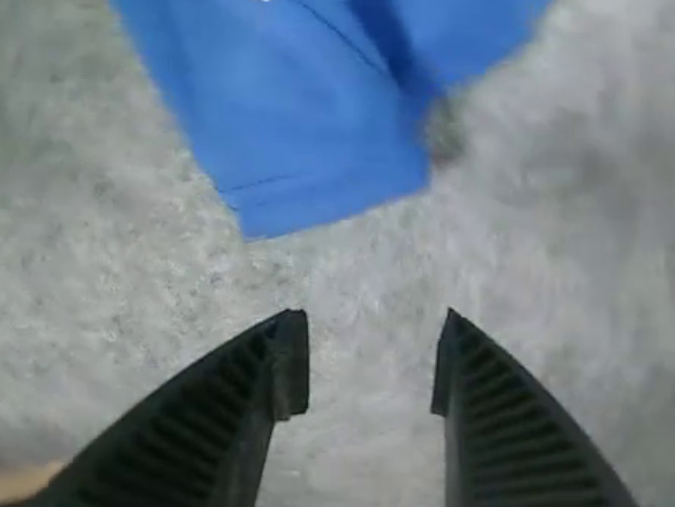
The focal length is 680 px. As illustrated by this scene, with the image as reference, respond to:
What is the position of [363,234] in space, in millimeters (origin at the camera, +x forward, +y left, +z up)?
(225, -9, 6)

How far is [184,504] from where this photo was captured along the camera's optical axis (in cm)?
8.8

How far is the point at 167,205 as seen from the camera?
8.72 inches

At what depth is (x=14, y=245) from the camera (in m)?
0.23

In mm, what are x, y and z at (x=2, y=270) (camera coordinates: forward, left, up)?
(232, 111, -6)

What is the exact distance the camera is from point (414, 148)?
8.18 inches

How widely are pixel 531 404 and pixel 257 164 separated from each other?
130mm

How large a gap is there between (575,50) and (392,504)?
18.0cm

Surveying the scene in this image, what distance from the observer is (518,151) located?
21.2 cm

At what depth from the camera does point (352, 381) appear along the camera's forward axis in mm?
248

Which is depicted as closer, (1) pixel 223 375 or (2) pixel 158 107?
(1) pixel 223 375

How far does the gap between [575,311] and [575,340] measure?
0.038 feet

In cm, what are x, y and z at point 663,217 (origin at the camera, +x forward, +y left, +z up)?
(22.1, -10.6, 1.2)

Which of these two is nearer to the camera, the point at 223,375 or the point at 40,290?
the point at 223,375

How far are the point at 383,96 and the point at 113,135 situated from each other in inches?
3.33

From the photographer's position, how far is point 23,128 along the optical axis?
21.2 centimetres

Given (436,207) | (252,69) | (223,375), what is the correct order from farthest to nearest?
(436,207)
(252,69)
(223,375)

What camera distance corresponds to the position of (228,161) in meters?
0.21

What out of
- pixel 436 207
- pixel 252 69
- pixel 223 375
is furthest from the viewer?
pixel 436 207

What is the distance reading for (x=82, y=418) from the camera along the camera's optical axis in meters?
0.26

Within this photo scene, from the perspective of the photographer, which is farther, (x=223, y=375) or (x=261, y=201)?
(x=261, y=201)
